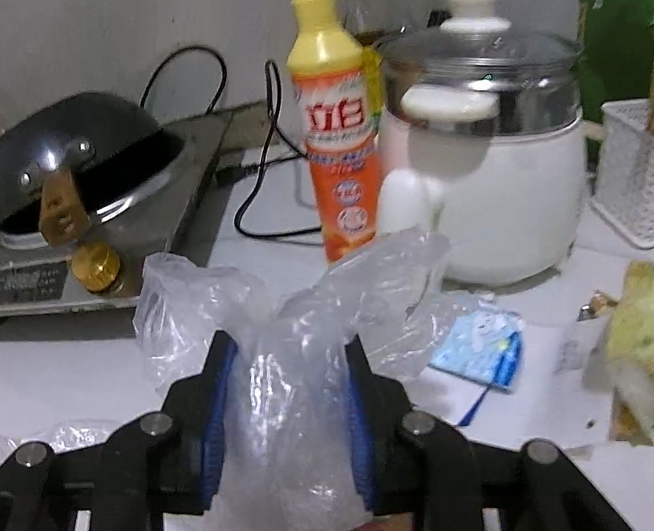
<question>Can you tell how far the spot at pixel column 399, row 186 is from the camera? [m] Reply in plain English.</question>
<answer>In camera coordinates, the spot at pixel column 399, row 186 has a depth of 0.254 metres.</answer>
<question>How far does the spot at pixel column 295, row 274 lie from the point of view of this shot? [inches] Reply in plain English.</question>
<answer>The distance between the lens and the spot at pixel column 295, row 274 is 15.5 inches.</answer>
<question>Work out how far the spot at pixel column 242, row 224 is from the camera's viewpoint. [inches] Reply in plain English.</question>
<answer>Looking through the camera, the spot at pixel column 242, row 224 is about 18.9 inches away.</answer>
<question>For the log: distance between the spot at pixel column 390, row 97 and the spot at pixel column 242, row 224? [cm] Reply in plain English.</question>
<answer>From the spot at pixel column 390, row 97 to the spot at pixel column 242, row 224 it is 25.4 centimetres.</answer>
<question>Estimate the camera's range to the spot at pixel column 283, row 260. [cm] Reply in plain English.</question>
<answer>The spot at pixel column 283, row 260 appears at a camera distance of 41.4 centimetres.</answer>
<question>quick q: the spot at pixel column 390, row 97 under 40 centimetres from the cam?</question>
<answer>yes</answer>
